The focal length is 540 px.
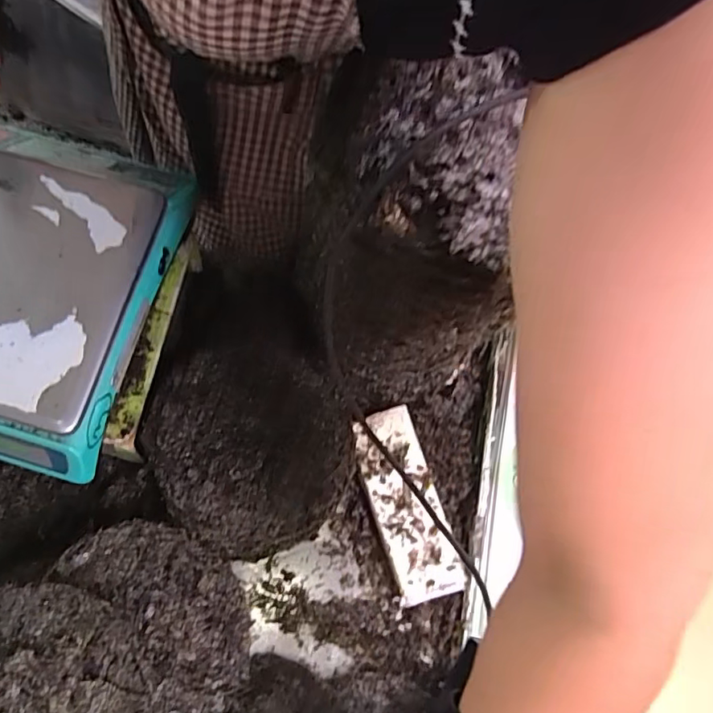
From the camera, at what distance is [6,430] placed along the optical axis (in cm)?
40.0

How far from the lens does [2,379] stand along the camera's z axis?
1.250ft

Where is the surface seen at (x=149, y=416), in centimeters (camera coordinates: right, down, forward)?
(-19.4, 5.8, 47.6)

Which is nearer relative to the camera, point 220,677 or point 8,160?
point 220,677

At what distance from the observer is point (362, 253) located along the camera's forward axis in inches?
13.60

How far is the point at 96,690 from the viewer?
36.9cm

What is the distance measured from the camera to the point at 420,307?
14.98 inches

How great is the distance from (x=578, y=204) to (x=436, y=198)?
13.4 centimetres

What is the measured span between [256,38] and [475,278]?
0.546ft

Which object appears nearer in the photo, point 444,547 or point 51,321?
point 51,321

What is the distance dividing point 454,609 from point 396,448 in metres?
0.18

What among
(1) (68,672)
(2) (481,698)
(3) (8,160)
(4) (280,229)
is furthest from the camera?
(4) (280,229)

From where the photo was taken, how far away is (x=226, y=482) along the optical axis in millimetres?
469

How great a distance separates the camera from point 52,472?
1.405ft

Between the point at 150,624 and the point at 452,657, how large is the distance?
0.31 meters

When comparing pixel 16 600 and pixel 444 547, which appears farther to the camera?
pixel 444 547

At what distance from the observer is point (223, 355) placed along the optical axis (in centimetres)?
53.7

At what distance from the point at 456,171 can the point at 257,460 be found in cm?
29.0

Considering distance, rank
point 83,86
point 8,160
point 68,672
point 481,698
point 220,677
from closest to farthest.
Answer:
point 481,698 < point 68,672 < point 220,677 < point 8,160 < point 83,86

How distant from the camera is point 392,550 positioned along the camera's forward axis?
553 mm

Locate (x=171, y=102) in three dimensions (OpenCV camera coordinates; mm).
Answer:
(-174, -228, 515)

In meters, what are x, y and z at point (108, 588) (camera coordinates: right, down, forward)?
(-0.224, 0.211, 0.431)

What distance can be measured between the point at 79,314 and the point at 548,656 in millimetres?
398
